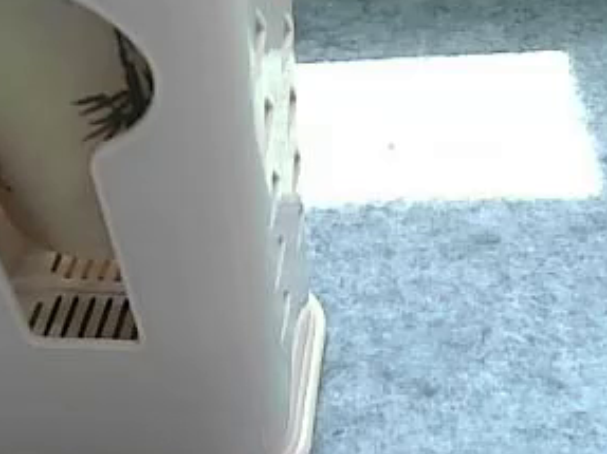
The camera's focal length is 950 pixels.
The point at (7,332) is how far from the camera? 187 mm
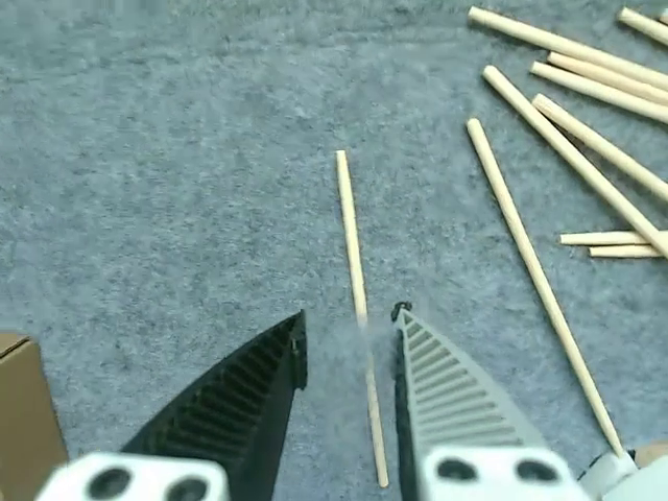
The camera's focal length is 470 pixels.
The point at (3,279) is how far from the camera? 269 mm
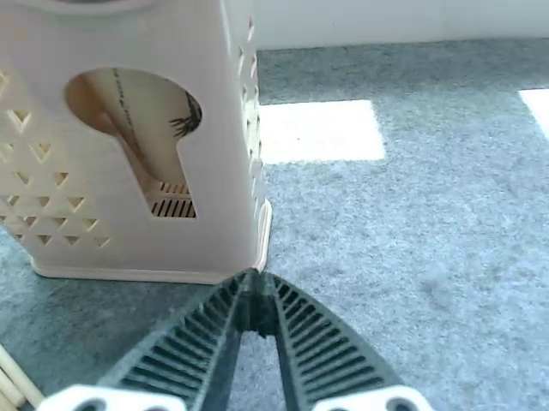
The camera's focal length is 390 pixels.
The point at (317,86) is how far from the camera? 373 mm
